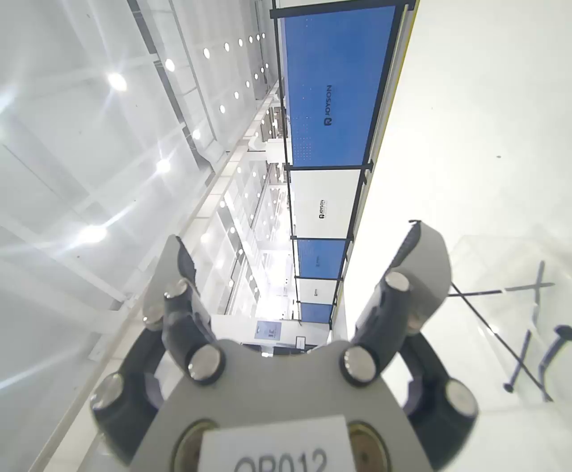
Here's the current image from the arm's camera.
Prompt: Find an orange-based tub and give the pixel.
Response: I don't see an orange-based tub.

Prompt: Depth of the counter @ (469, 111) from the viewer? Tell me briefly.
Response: It's roughly 0.194 m from the lens.

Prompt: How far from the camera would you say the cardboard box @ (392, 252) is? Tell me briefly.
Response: I can't find the cardboard box in this picture.

